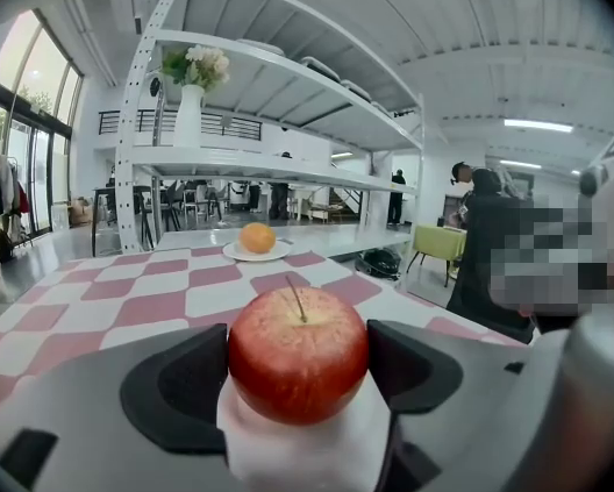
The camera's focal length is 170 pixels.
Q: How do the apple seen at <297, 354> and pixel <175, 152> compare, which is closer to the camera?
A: Pretty sure it's the apple seen at <297, 354>.
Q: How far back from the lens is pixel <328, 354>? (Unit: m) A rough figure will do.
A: The depth is 0.06 meters.
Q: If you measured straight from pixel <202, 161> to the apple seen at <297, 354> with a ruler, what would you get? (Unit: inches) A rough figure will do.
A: It comes to 23 inches.
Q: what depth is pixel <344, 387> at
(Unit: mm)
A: Its depth is about 62 millimeters.
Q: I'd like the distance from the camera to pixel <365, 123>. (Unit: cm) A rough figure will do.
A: It's about 104 centimeters away.
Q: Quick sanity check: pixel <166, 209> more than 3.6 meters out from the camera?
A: No.
